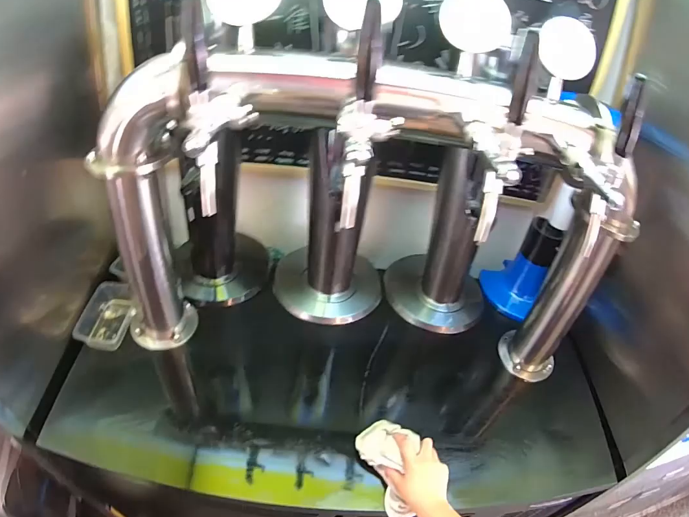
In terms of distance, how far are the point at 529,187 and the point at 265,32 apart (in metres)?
0.760

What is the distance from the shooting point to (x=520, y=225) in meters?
1.042

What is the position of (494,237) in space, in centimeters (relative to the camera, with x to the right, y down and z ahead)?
(44.2, -6.0, 110.9)

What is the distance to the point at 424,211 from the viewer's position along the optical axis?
3.575ft

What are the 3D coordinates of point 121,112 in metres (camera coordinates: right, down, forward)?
(-0.306, -0.207, 0.467)

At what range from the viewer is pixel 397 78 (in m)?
0.561

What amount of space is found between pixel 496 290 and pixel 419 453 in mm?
550

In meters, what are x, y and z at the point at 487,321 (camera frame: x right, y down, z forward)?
(0.517, 0.224, 1.352)

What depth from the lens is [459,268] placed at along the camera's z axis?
2.741 ft

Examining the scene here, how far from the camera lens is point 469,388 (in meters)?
1.180

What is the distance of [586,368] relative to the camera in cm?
79.7

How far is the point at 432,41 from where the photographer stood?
73.3 centimetres

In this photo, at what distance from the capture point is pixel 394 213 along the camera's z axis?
1.084m

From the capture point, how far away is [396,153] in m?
0.918
